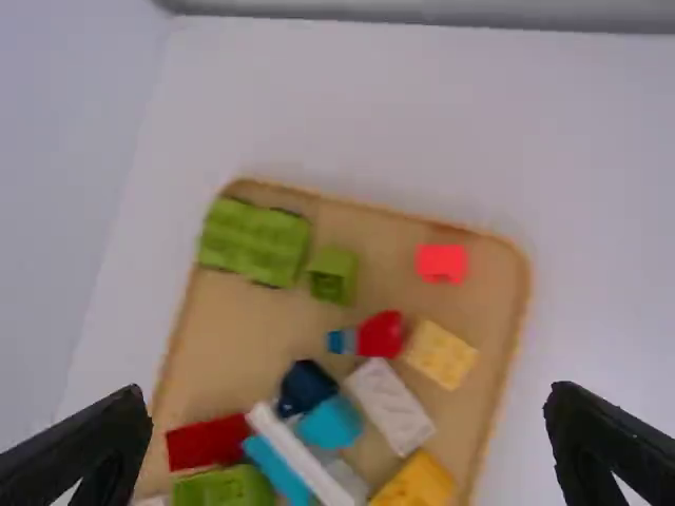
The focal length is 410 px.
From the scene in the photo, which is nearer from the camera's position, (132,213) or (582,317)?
(582,317)

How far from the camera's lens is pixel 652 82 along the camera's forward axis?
0.908 feet

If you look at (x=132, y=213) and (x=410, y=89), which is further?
(x=132, y=213)

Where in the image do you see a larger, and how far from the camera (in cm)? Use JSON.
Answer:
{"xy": [254, 242], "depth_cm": 32.8}

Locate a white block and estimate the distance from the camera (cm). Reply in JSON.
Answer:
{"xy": [390, 405], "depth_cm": 28.8}

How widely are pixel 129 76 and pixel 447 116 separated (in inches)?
12.12

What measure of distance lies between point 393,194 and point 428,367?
134mm

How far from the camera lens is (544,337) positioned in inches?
10.94

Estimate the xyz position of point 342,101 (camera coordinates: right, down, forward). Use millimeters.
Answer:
(-4, -133, 351)

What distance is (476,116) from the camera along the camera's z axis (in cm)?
31.2

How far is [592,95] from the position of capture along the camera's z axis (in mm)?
288

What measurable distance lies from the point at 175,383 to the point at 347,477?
0.574ft

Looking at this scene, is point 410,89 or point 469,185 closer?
point 469,185

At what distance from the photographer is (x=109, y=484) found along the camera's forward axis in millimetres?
81

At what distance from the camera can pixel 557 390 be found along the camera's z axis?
0.298 ft

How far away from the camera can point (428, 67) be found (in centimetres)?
33.0

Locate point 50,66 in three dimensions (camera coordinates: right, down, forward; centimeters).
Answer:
(-24.2, -15.5, 33.3)

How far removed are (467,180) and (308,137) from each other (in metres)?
0.141

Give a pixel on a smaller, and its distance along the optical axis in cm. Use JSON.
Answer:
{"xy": [334, 276], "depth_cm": 30.4}

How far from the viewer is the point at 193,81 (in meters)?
0.407
